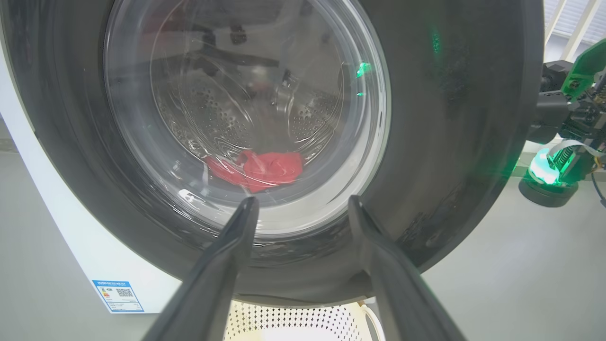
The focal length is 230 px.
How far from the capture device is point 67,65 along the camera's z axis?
9.01 inches

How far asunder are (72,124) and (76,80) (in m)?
0.050

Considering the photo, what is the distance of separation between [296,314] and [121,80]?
522mm

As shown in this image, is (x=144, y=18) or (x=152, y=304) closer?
(x=144, y=18)

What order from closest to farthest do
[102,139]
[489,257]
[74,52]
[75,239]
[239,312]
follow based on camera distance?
[74,52]
[102,139]
[75,239]
[239,312]
[489,257]

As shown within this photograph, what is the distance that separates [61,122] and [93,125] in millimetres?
30

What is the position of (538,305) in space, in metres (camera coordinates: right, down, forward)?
(0.695, 0.362, 0.639)

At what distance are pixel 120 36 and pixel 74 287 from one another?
2.151 feet

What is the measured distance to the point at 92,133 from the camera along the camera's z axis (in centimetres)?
26.9

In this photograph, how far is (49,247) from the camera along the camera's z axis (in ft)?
2.089

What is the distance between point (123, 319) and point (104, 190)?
407 millimetres

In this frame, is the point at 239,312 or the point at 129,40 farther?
the point at 239,312

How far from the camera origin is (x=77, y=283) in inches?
22.20

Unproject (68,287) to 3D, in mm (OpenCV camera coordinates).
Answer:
(-603, 267, 553)

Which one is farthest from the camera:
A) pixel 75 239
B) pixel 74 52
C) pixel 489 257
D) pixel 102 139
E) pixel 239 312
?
pixel 489 257

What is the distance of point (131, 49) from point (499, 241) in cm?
122.1

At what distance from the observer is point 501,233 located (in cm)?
92.9

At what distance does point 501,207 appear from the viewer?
109.7 cm

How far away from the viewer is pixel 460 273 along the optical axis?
2.381 ft

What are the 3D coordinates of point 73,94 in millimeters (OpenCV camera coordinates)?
(-259, -100, 243)

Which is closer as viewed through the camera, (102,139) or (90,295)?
(102,139)

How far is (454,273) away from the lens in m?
0.727

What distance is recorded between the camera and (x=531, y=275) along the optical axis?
739 mm
